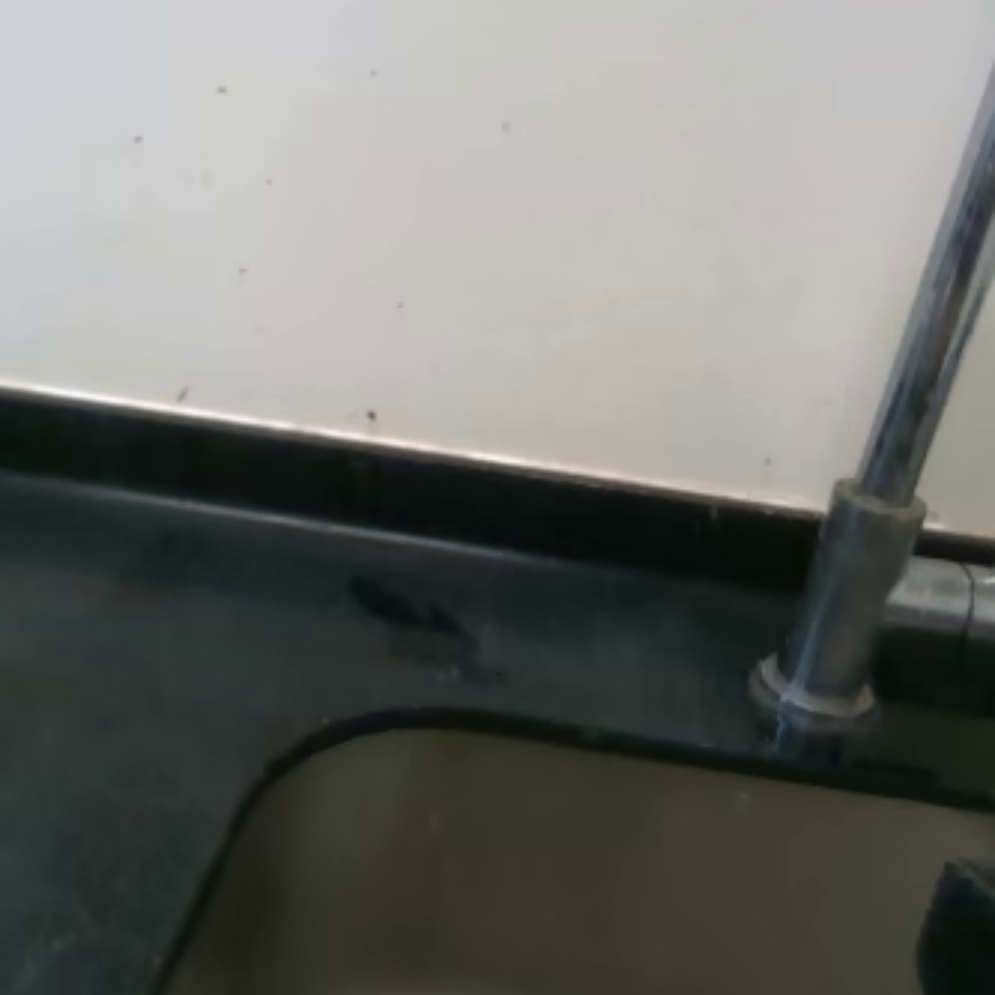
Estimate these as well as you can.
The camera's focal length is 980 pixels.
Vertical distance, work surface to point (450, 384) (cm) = 8.5
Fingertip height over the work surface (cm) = 16.8
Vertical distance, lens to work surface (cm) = 24.4
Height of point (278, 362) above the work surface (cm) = 8.3
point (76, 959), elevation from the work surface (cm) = 0.0
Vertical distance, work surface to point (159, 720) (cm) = 0.0
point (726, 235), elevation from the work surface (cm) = 17.3
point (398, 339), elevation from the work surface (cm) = 10.4
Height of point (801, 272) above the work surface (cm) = 16.2
